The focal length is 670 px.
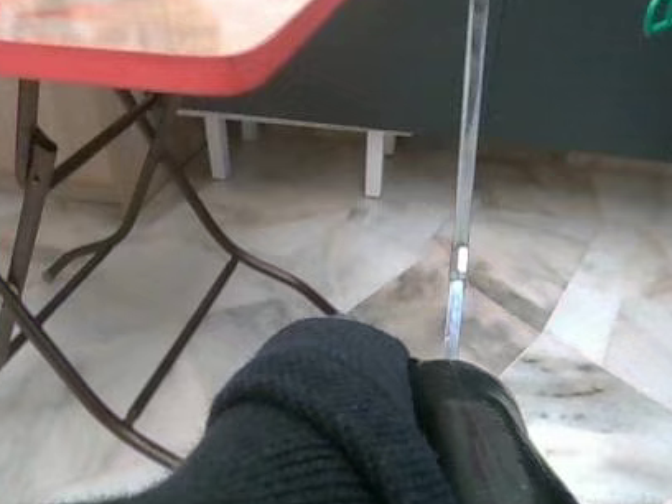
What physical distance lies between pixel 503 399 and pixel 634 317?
4.344 feet

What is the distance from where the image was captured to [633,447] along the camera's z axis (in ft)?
3.337

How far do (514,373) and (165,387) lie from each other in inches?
23.48

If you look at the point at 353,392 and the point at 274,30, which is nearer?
the point at 353,392

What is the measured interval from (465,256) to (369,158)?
757 mm

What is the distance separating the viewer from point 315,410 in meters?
0.069

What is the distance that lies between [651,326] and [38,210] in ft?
3.506

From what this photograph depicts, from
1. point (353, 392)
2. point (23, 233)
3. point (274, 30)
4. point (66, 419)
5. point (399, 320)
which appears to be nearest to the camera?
point (353, 392)

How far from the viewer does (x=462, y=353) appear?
1199 mm

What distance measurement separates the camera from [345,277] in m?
1.392

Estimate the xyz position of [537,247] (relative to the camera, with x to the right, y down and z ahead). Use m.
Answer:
(0.444, -0.007, 1.494)

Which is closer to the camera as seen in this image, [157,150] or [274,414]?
[274,414]

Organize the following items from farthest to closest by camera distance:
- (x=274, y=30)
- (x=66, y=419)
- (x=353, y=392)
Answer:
(x=66, y=419)
(x=274, y=30)
(x=353, y=392)

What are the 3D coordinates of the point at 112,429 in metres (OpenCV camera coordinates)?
(-0.286, 0.227, 0.839)

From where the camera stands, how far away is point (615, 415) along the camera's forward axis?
1.069 meters

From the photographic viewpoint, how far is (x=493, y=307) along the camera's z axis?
131.2 cm

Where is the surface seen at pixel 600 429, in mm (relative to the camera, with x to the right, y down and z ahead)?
(418, 280, 1049)

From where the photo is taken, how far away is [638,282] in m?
1.376

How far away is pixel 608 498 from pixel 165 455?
624mm

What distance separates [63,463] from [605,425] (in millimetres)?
842

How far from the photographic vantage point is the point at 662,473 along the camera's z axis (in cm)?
97.6

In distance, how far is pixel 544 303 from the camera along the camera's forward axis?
4.332 feet
